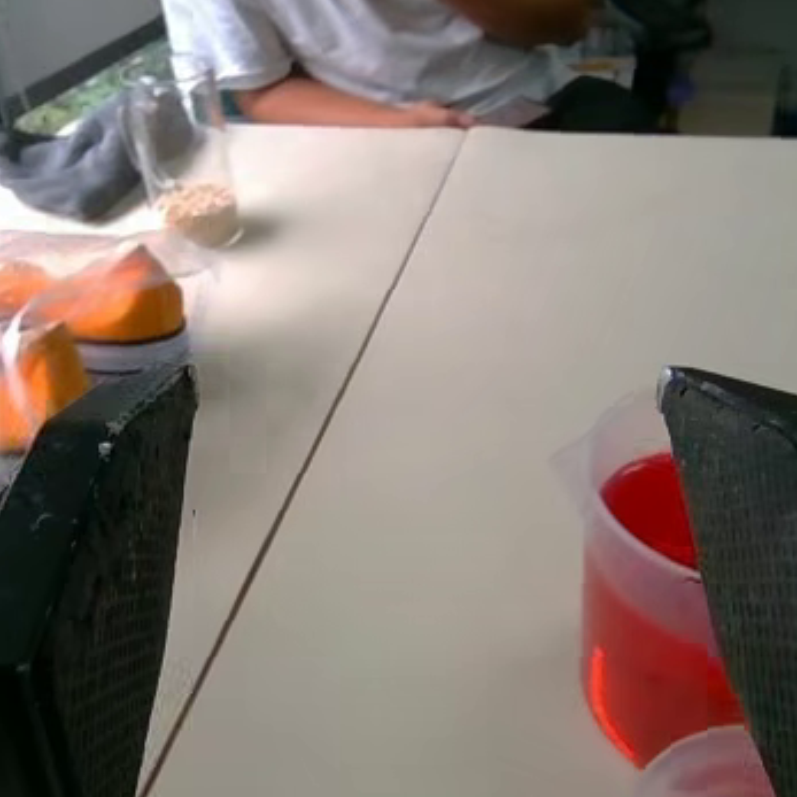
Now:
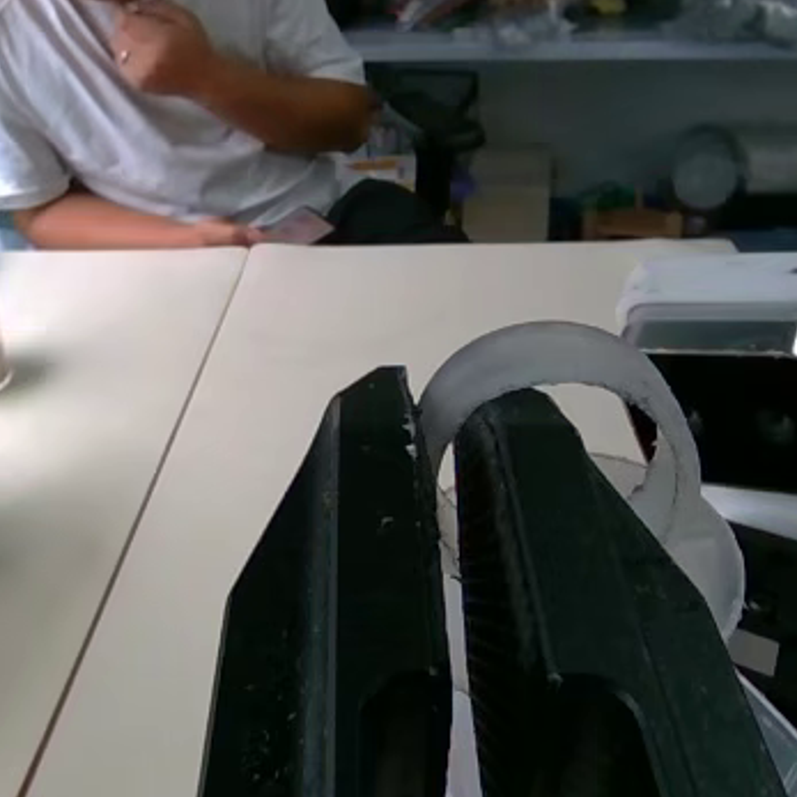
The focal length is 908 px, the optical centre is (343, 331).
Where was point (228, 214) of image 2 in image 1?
[442, 102]
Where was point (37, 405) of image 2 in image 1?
[267, 258]
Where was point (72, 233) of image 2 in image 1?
[292, 113]
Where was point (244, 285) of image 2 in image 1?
[460, 164]
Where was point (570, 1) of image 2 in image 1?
out of view
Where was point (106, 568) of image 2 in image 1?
[328, 400]
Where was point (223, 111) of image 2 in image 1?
out of view
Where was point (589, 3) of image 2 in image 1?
out of view
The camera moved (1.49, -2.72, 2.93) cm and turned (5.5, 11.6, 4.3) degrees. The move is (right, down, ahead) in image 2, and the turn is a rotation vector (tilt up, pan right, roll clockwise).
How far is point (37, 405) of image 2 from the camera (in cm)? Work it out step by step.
Match in image 1: (267, 258)
Lens distortion: small
Without the rotation = (267, 258) rotated by (-5.5, -11.6, -4.3) degrees = (74, 358)
Disparity in y = 358 − 405 = -47 px
Pixels from centre = 358 − 331 = 27 px
Depth = (focal length × move down − pixels from centre × move ahead) ÷ disparity = (908 × (-2.72) − 27 × 2.93) ÷ (-47) = (-2469.76 − 79.11) ÷ (-47) = -2548.87 ÷ (-47) = 54.2 cm
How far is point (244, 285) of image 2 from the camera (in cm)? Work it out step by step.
Match in image 1: (460, 164)
Lens distortion: small
Without the rotation = (460, 164) rotated by (-5.5, -11.6, -4.3) degrees = (266, 252)
Disparity in y = 252 − 285 = -33 px
Pixels from centre = 252 − 331 = -79 px
Depth = (focal length × move down − pixels from centre × move ahead) ÷ disparity = (908 × (-2.72) − (-79) × 2.93) ÷ (-33) = (-2469.76 − (-231.47)) ÷ (-33) = -2238.29 ÷ (-33) = 67.8 cm
